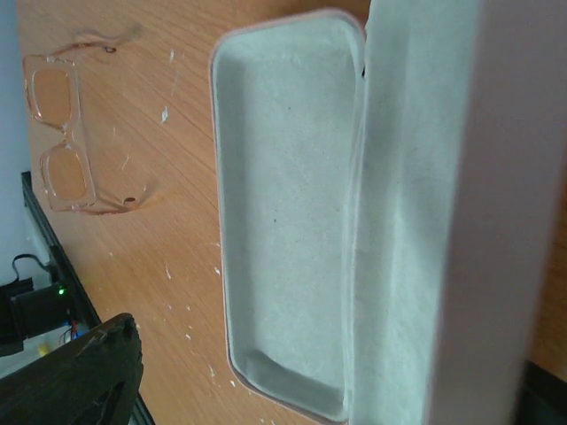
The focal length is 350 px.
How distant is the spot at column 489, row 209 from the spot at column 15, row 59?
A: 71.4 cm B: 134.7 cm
A
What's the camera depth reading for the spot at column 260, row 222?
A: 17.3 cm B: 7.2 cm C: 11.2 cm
A
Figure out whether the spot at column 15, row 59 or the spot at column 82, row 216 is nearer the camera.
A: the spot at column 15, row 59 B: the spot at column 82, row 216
B
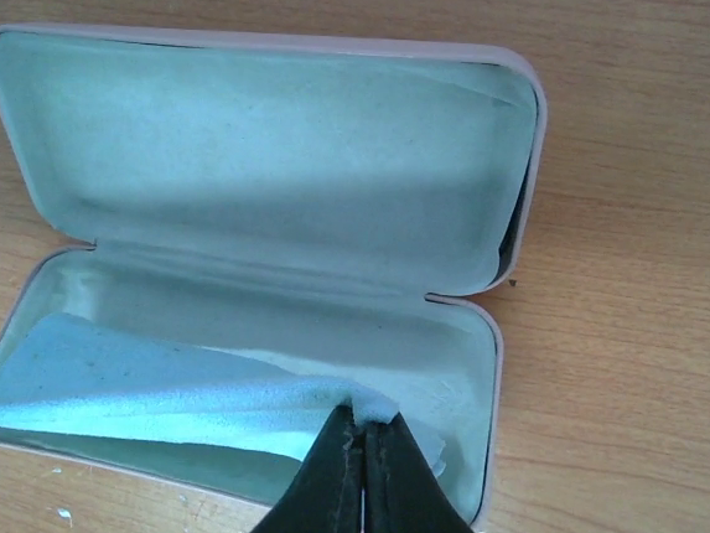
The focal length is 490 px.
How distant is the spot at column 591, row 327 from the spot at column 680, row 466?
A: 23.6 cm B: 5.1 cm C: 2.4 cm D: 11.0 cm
B
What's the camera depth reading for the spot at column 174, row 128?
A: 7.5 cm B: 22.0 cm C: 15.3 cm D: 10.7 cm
C
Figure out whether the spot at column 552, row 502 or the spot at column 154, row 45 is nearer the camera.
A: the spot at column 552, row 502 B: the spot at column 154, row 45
B
